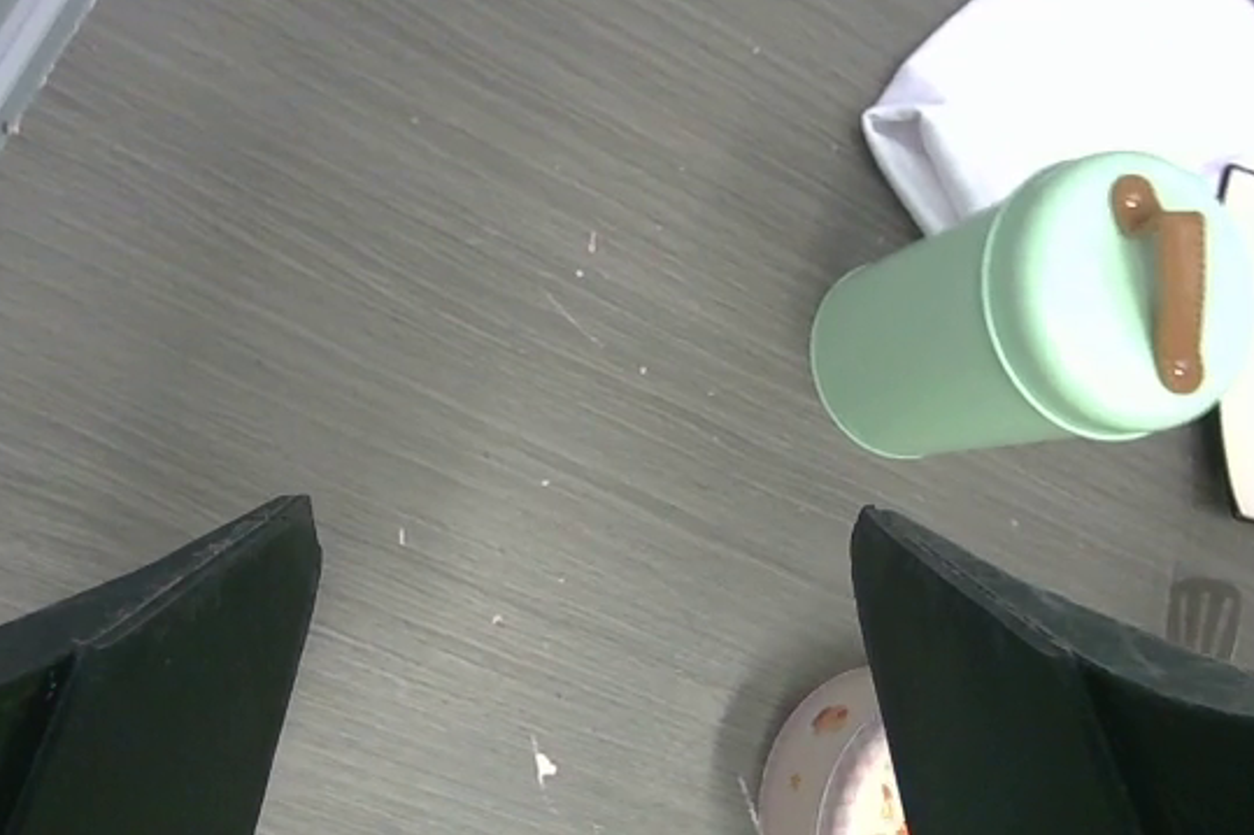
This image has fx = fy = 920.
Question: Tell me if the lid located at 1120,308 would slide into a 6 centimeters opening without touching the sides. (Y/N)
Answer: N

